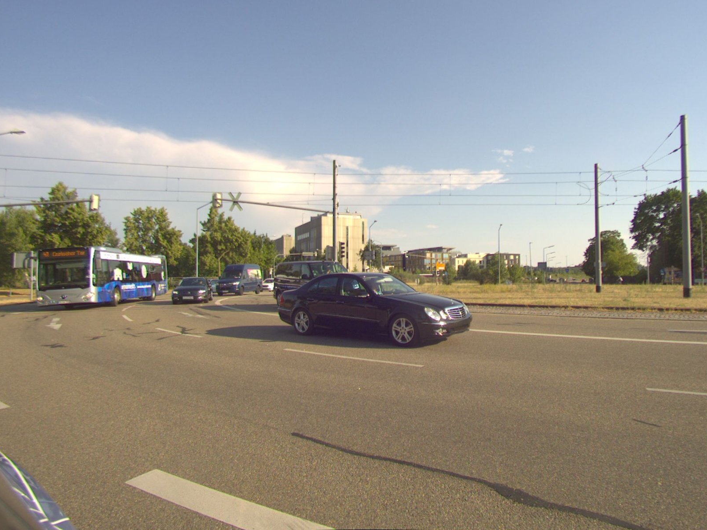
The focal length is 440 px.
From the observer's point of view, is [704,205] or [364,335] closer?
[364,335]

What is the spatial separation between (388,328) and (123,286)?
2122cm

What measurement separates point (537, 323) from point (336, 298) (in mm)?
6502

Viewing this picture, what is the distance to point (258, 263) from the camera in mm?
80507

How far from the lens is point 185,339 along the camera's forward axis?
1078 cm

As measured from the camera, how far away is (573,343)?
874cm

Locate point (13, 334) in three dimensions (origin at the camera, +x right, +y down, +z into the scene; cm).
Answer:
(-979, 193, 1318)

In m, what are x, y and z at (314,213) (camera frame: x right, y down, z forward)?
(-2.50, -3.24, 28.68)

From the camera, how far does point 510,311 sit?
1565cm

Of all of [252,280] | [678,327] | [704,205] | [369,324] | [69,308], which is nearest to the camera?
[369,324]

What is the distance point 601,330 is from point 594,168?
22.9 meters

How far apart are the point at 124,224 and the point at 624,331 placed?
158 feet

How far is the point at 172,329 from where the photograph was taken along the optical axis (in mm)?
13315

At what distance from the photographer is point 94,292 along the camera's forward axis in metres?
21.9

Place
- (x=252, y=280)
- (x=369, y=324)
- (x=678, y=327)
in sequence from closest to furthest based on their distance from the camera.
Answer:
(x=369, y=324) → (x=678, y=327) → (x=252, y=280)

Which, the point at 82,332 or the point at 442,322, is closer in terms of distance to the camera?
the point at 442,322

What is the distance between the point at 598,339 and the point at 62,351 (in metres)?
11.3

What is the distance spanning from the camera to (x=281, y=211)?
28.5 metres

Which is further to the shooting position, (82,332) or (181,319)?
(181,319)

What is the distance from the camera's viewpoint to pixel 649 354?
292 inches

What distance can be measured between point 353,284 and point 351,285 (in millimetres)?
91

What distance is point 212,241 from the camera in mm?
54402

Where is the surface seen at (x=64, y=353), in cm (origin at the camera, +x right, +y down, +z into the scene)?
(-571, 171, 902)
